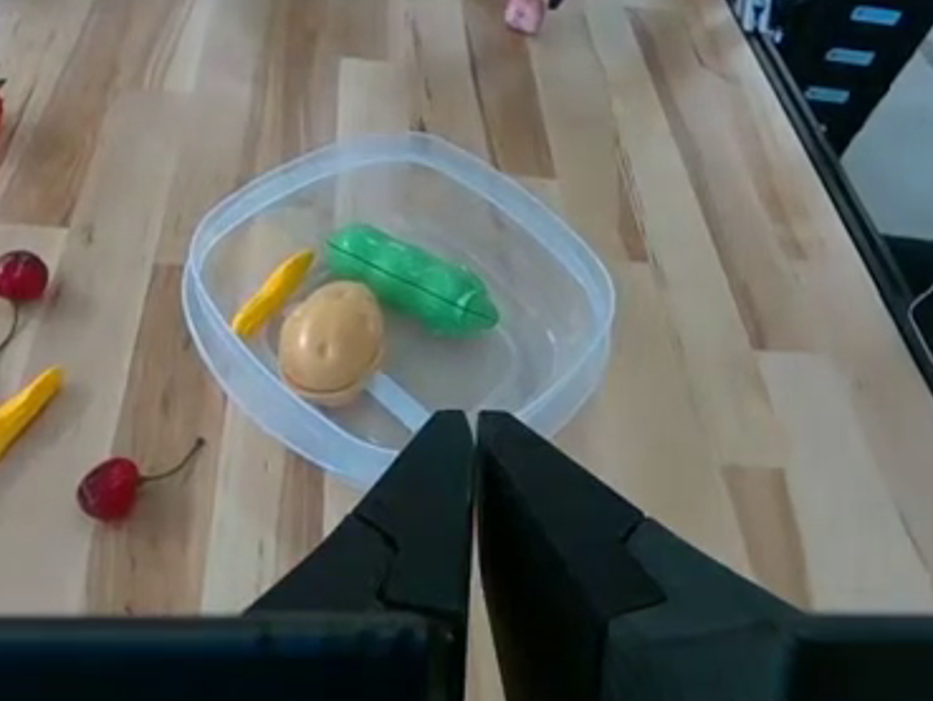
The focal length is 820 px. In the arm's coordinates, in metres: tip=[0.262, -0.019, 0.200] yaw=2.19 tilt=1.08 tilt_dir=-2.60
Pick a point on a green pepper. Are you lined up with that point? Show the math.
Green pepper: pixel (415, 282)
Where the gripper would land if it went straight down: below the picture
Gap right in the picture ≈ 0.018 m
Gap up in the picture ≈ 0.210 m
Picture right, in the arm's axes = (cos(yaw), sin(yaw)) = (cos(2.19), sin(2.19)) = (-0.580, 0.814)
Picture up, in the arm's axes = (-sin(yaw), cos(yaw)) = (-0.814, -0.580)
Move = gap right * picture right + gap up * picture up = 0.018 * (-0.580, 0.814) + 0.210 * (-0.814, -0.580) = (-0.181, -0.107) m
New position = tip + move = (0.262, -0.019) + (-0.181, -0.107) = (0.081, -0.126) m
Length of the move = sqrt((-0.181)^2 + (-0.107)^2) = 0.210 m
Lined up (within 0.02 m)? 0.210 >= 0.02, so no
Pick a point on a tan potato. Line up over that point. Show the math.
Tan potato: pixel (332, 342)
Where the gripper would land if it went straight down: below the picture
Gap right in the picture ≈ -0.018 m
Gap up in the picture ≈ 0.164 m
Picture right, in the arm's axes = (cos(yaw), sin(yaw)) = (cos(2.19), sin(2.19)) = (-0.580, 0.814)
Picture up, in the arm's axes = (-sin(yaw), cos(yaw)) = (-0.814, -0.580)
Move = gap right * picture right + gap up * picture up = -0.018 * (-0.580, 0.814) + 0.164 * (-0.814, -0.580) = (-0.123, -0.110) m
New position = tip + move = (0.262, -0.019) + (-0.123, -0.110) = (0.139, -0.129) m
Length of the move = sqrt((-0.123)^2 + (-0.110)^2) = 0.165 m
Lined up before moving (within 0.02 m)? 0.165 >= 0.02, so no
